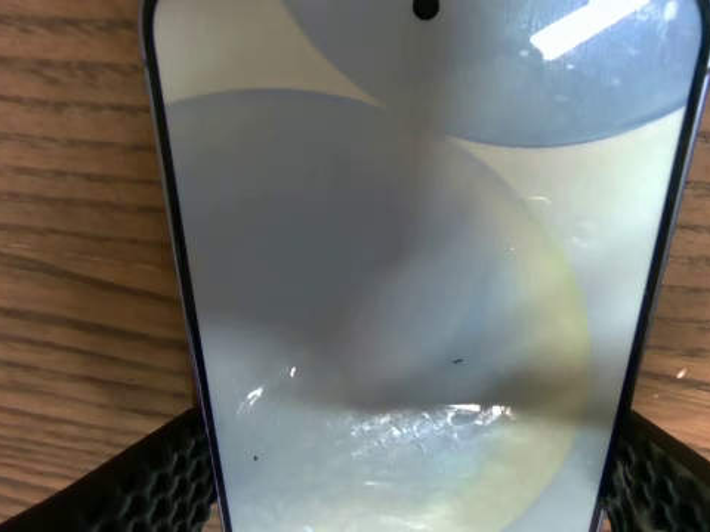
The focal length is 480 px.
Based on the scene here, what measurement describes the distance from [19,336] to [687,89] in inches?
4.75

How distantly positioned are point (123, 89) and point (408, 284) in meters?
0.054

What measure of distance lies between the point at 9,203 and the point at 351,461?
75mm

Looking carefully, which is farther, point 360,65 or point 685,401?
point 685,401

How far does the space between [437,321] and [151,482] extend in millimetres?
51

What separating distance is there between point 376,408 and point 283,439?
0.72 inches

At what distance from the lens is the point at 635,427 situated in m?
0.077

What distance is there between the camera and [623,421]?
0.079 m

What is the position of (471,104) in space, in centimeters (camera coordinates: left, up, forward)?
(-1.5, 2.1, 6.3)

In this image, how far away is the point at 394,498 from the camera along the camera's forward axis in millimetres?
90

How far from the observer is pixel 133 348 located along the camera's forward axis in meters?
0.097

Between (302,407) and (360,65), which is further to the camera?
(302,407)

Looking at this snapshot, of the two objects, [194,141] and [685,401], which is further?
[685,401]

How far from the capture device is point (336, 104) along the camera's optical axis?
0.214 ft

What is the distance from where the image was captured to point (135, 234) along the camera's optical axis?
0.286 feet

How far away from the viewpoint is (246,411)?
3.40 inches

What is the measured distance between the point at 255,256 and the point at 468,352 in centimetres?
3.7

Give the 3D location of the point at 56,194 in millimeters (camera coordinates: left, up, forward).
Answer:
(51, 12, 87)

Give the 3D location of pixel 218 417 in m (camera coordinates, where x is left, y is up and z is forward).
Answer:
(0.024, -0.027, 0.088)

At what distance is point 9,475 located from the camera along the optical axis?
11.4cm

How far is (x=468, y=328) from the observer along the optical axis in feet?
0.247
